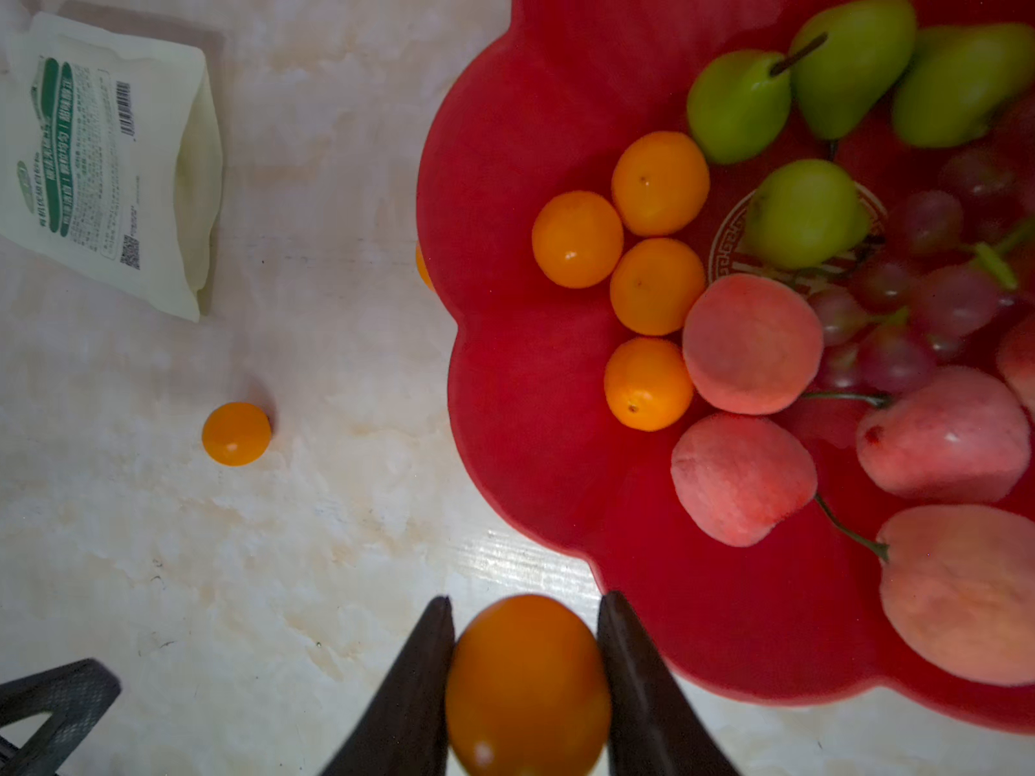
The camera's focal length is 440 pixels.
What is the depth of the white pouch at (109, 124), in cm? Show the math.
Physical span ~ 14.0 cm
Edge pixels: (76, 269), (130, 36)
Span in pixels = sqrt((130 - 76)**2 + (269 - 36)**2) = 239 px
Depth = focal length * physical span / span in pixels = 440 * 14.0 / 239 = 25.8 cm
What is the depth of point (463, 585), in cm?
22.6
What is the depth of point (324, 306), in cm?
23.1
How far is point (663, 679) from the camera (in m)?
0.068
